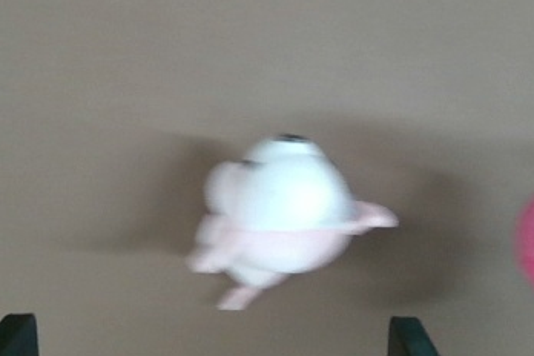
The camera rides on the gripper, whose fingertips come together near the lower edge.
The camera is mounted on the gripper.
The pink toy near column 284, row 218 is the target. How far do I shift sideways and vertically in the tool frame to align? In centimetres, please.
3.6 to the right, then 3.4 down
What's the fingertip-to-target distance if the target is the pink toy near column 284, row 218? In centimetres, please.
29.5
